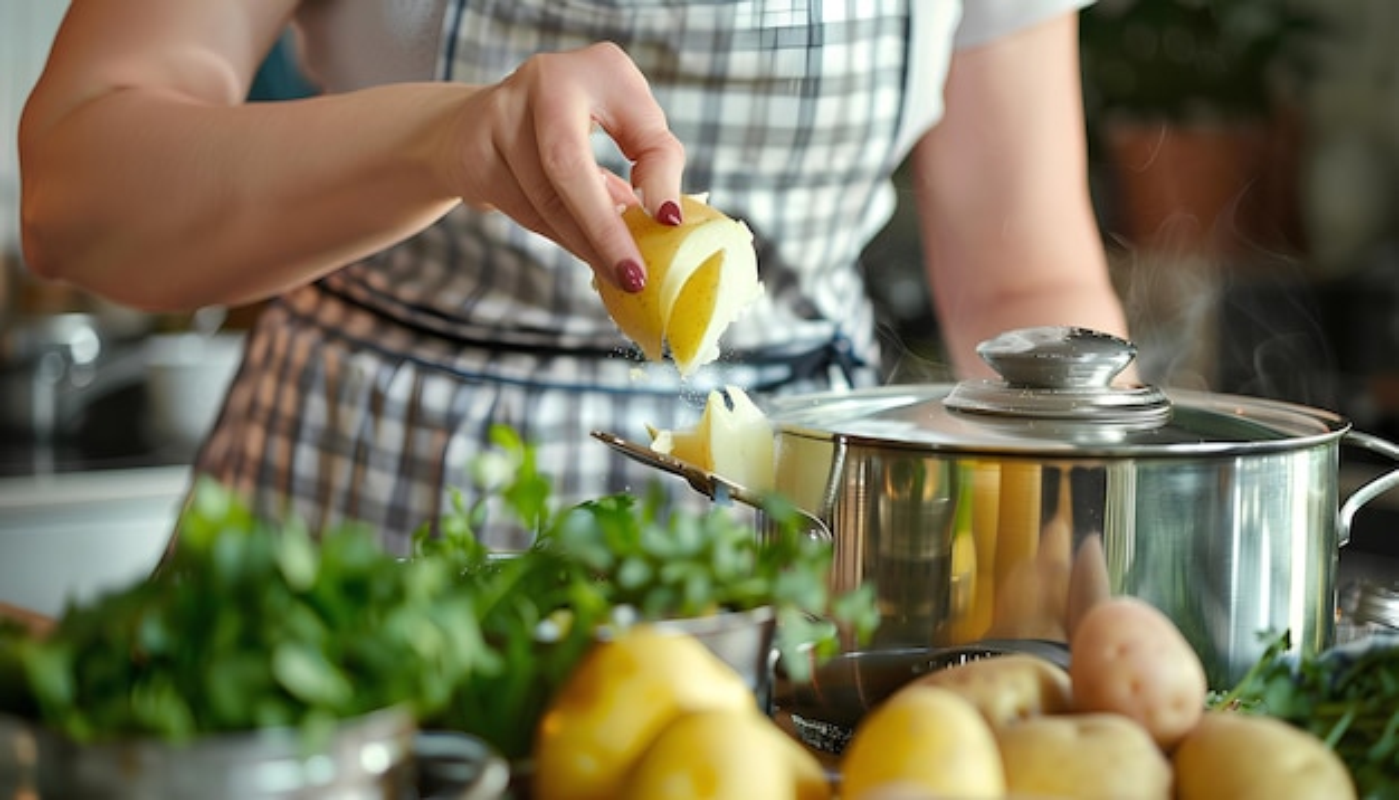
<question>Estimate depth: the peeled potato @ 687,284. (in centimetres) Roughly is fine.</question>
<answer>111</answer>
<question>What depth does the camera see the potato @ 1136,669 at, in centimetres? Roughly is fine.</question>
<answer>93</answer>
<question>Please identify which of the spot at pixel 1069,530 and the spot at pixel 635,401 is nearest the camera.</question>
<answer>spot at pixel 1069,530</answer>
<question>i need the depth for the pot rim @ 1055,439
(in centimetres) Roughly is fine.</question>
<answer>106</answer>
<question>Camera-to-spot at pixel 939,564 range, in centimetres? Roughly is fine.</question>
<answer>104</answer>
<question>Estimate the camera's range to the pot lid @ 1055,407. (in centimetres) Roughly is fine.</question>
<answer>108</answer>
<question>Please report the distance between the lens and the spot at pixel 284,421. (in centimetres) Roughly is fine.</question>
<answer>164</answer>
